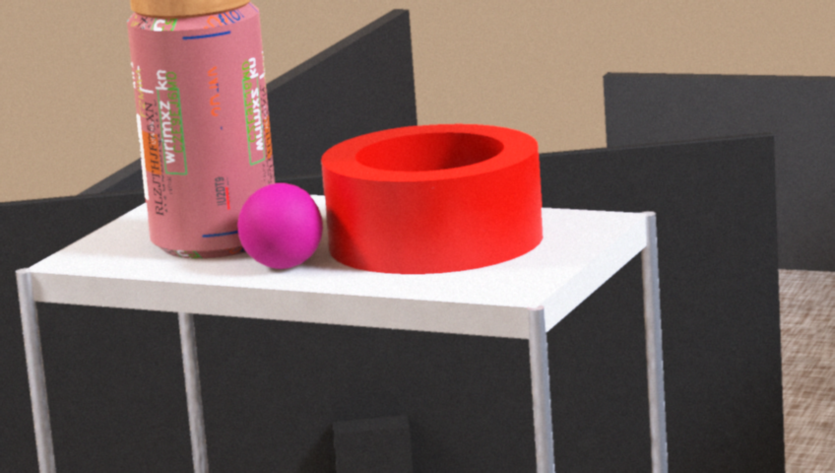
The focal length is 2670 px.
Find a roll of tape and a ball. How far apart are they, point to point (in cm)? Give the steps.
Roll of tape: pixel (434, 203), depth: about 130.8 cm
Ball: pixel (280, 226), depth: about 132.1 cm
Difference in the image plane: about 7.7 cm
Depth difference = 132.1 - 130.8 = 1.3 cm
Distance = sqrt(difference in the image plane^2 + depth difference^2) = sqrt(7.7^2 + 1.3^2) = 7.8 cm
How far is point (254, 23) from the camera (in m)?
1.353
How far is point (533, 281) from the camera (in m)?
1.296
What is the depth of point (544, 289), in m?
1.283
